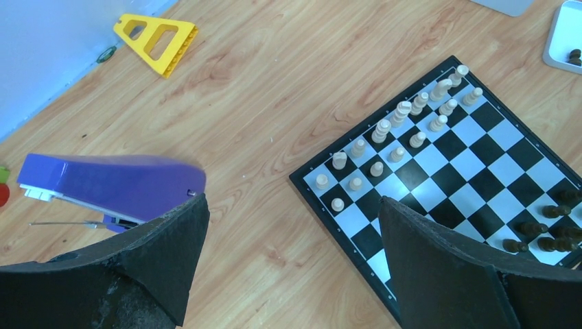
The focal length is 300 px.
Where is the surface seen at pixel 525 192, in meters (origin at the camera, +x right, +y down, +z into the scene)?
(0.277, 0.031, 0.355)

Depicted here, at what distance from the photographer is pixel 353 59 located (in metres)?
0.435

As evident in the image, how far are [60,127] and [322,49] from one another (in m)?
0.424

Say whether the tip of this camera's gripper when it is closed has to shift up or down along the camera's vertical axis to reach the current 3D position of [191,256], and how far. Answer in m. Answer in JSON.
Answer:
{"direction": "down", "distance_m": 0.019}

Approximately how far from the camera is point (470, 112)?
38.4 centimetres

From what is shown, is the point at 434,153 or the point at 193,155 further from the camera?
the point at 193,155

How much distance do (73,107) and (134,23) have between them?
0.541 ft

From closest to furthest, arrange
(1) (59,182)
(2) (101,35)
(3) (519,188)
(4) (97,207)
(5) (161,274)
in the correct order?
(5) (161,274)
(1) (59,182)
(4) (97,207)
(3) (519,188)
(2) (101,35)

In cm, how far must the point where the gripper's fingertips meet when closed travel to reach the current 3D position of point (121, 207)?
21.0

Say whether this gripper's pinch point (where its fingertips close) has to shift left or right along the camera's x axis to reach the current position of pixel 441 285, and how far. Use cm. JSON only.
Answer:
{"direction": "right", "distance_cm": 4.4}

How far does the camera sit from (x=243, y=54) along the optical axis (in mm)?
454

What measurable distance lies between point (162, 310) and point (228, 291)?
0.309m

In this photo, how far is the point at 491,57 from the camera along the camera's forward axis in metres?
0.415

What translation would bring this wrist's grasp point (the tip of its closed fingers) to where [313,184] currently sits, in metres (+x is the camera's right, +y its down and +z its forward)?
(0.024, 0.004, 0.234)

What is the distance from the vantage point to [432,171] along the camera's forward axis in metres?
0.372

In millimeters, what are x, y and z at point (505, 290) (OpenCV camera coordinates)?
(43, 25, 61)

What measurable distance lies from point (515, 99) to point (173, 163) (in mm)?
454

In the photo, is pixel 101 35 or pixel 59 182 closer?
pixel 59 182

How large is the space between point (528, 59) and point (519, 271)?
1.559 ft

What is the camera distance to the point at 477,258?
7.6 centimetres

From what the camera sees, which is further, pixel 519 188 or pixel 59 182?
pixel 519 188

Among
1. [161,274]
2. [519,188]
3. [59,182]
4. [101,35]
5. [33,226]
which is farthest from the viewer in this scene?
[101,35]

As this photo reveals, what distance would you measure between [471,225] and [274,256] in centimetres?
24.4

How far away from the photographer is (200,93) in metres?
0.447

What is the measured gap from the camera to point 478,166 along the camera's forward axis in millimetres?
368

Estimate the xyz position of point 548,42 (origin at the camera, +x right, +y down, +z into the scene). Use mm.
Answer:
(347, -171, 404)

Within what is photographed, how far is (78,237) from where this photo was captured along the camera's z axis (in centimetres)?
41.6
